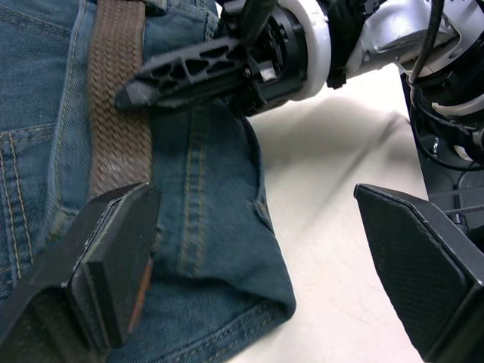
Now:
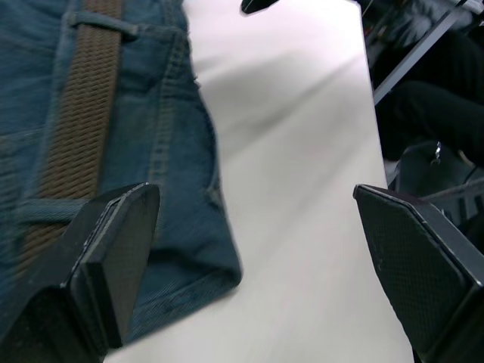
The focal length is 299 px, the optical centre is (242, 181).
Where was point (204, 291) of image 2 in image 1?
[253, 326]
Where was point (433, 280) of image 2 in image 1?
on the gripper
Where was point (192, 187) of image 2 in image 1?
[234, 203]
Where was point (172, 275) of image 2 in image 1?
[218, 309]
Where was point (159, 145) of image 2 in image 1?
[194, 154]
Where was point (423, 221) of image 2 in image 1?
on the gripper
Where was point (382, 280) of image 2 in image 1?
on the gripper
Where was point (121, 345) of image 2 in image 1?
on the gripper
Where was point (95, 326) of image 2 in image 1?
on the gripper
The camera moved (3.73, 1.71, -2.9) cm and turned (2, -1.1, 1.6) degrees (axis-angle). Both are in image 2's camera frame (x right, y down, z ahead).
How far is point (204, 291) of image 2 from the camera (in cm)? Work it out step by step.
Match in image 1: (253, 326)
Lens distortion: small
With the camera's turn undone = (253, 326) rotated by (-2, 1.1, -1.6) degrees = (263, 339)
Shift in x = 263 - 204 = 59 px
Pixels from centre = 263 - 242 = 21 px
Depth = (focal length * move right - pixels from centre * move ahead) / shift = (299 * 3.73 - 21 * (-2.9)) / 59 = (1115.27 - (-60.9)) / 59 = 1176.17 / 59 = 19.9 cm
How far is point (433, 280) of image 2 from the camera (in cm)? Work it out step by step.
Match in image 1: it moves with the camera, so can't triangulate
Estimated depth: about 6.3 cm
